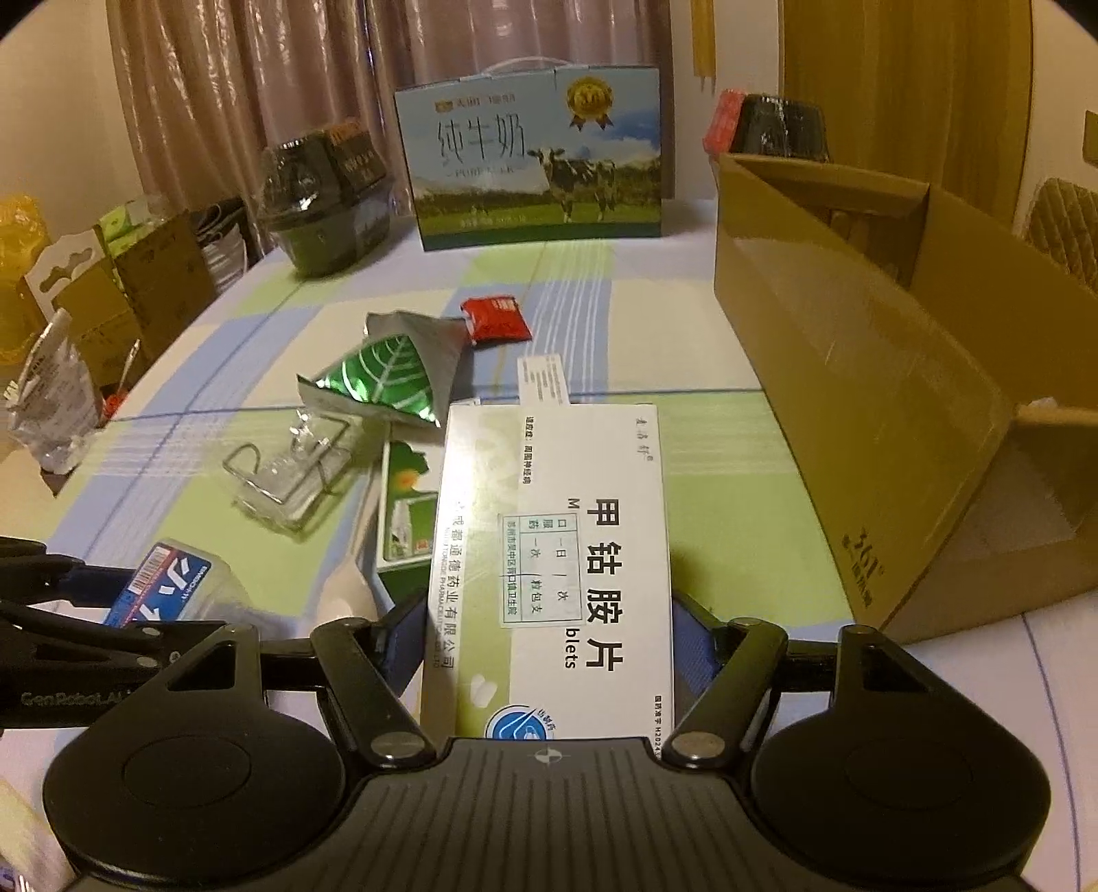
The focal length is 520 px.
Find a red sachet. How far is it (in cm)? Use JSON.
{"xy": [498, 320], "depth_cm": 38.2}
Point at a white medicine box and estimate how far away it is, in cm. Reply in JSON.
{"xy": [556, 543], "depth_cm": 13.6}
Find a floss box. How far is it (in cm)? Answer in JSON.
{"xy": [169, 584], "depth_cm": 16.9}
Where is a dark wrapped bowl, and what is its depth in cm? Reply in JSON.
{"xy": [330, 200], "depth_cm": 46.6}
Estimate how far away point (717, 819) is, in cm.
4.4
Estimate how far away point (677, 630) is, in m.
0.123
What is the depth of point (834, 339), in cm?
19.8
